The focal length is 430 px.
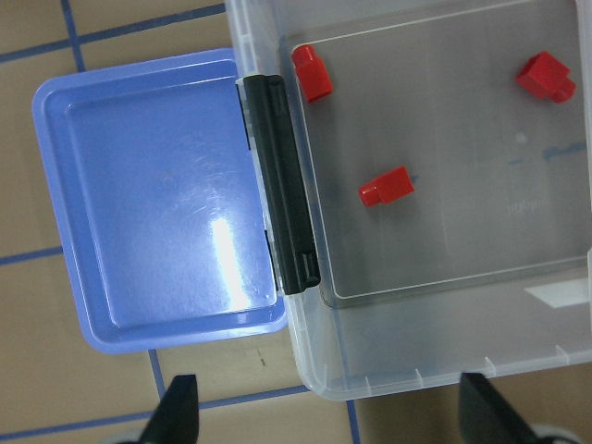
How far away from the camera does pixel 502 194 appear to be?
0.51m

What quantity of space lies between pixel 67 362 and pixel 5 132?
11.79 inches

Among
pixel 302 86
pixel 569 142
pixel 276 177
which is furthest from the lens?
pixel 569 142

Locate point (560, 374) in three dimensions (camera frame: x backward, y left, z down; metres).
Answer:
(-0.545, -0.333, 0.196)

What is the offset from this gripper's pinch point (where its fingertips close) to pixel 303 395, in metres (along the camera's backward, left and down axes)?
(-0.396, 0.007, 0.168)

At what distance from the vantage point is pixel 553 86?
47.4 centimetres

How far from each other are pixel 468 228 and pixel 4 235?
57.7 centimetres

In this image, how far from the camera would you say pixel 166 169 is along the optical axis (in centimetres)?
52.0

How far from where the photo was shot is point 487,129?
503mm

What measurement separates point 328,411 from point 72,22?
0.57m

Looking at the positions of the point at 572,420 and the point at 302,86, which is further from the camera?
the point at 572,420

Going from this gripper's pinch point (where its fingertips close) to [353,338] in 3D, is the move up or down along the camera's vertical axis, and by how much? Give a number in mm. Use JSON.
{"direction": "down", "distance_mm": 69}

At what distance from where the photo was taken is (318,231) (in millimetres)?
523

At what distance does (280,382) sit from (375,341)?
6.70 inches

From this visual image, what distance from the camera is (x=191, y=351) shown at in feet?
1.81

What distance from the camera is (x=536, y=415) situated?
55.1 centimetres

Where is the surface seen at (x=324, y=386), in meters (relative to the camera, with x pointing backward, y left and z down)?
(-0.371, -0.021, 0.143)

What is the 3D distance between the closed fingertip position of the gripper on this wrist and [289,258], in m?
0.20

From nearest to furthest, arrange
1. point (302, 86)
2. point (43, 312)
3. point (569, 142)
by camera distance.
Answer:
point (302, 86)
point (569, 142)
point (43, 312)

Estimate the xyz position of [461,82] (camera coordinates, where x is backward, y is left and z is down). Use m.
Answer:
(-0.496, -0.187, -0.161)

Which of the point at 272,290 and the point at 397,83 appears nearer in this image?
the point at 397,83

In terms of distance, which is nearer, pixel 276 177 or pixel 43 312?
pixel 276 177

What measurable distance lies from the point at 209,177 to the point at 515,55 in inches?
15.14

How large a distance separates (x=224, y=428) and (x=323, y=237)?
28.9 centimetres

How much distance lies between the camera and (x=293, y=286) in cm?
35.3

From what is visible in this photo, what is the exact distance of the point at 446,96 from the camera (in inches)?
19.64

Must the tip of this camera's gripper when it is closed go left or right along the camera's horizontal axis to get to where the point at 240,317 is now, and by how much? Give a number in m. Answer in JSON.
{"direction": "left", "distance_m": 0.086}
